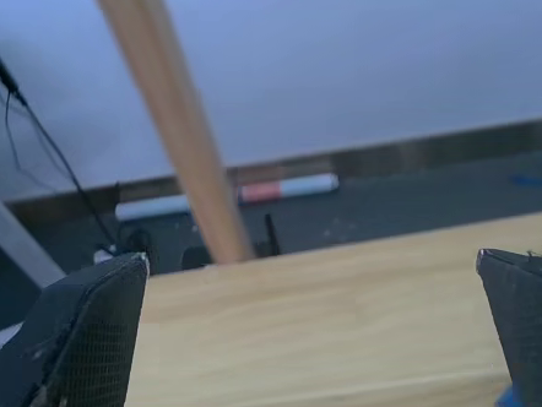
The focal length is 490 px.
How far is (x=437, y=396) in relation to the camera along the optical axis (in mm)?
239

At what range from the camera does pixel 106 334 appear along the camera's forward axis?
0.077 meters

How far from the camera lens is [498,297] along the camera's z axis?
0.312 feet

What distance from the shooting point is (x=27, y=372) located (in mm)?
60

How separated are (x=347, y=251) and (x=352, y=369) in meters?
0.085

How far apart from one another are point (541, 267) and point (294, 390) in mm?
197

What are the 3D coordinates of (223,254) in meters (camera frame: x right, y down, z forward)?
(-0.035, 0.037, 0.355)

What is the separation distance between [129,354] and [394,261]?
241mm

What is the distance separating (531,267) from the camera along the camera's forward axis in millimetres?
84

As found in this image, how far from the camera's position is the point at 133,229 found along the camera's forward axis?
124.3cm

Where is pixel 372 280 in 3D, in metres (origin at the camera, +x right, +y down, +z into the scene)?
(0.062, 0.048, 0.300)

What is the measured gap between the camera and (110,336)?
7.9cm

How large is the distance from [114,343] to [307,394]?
19.4 cm

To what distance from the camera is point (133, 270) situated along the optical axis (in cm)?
9.3

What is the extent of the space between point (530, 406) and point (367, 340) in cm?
19.1

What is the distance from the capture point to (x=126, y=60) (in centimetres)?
29.5

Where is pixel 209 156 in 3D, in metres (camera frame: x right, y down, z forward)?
(-0.045, -0.034, 0.354)
